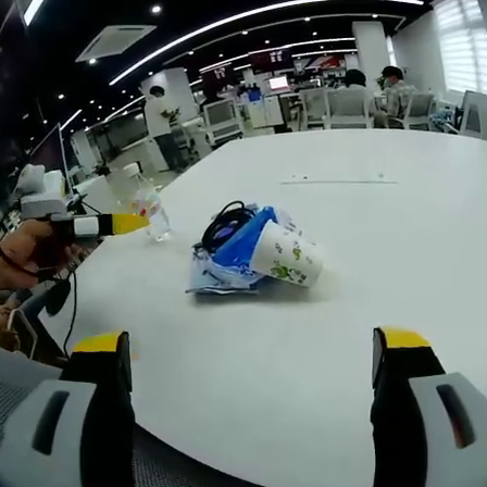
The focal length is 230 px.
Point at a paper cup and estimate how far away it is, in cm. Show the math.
Position in the image: (284, 257)
Edge pixels: (257, 243), (318, 273)
Size in the image = √((318 − 257)² + (273 − 243)²) = 68 px
Actual size ≈ 8.1 cm
Distance = focal length × actual size ÷ size in the image = 230 × 8.1 ÷ 68 = 27.4 cm
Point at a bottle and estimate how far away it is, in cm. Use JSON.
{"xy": [144, 201], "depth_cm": 42.6}
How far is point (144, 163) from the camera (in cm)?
455.1
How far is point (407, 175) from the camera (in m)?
0.460
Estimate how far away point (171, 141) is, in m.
3.368
